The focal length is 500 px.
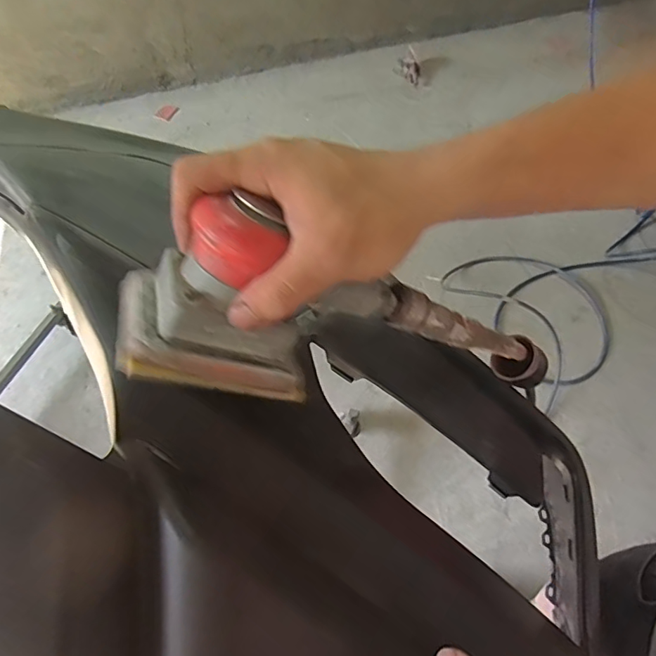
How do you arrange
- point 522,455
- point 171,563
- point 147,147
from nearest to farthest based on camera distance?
point 171,563 < point 147,147 < point 522,455

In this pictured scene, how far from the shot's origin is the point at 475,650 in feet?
0.897

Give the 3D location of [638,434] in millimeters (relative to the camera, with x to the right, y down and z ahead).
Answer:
(851, 291, 1367)

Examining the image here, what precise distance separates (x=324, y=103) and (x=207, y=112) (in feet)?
1.702

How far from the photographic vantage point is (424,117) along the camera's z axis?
6.953ft

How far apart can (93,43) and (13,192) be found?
7.498 feet

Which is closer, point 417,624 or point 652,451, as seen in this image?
point 417,624

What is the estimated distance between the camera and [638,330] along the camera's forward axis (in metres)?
1.548

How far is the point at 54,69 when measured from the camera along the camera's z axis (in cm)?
218.0

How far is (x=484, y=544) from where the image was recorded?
1.238 meters

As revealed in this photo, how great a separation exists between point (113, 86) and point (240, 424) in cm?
253.2

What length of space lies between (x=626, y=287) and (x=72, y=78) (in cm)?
241.1

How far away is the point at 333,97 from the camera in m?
2.138

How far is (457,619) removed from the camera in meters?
0.280

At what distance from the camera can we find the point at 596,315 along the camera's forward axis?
1.574 meters

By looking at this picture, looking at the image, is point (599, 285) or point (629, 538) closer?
point (629, 538)

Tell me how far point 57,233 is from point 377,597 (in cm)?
28.6

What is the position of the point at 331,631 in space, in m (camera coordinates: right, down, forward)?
(0.002, 0.134, 0.219)

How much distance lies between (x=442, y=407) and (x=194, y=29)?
229.9cm

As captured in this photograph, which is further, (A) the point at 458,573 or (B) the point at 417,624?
(A) the point at 458,573

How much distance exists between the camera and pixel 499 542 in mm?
1236

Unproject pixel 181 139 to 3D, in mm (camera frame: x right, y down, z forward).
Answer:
(-624, -799, 2110)

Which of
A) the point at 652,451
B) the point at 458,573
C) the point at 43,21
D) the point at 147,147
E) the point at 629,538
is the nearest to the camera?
the point at 458,573
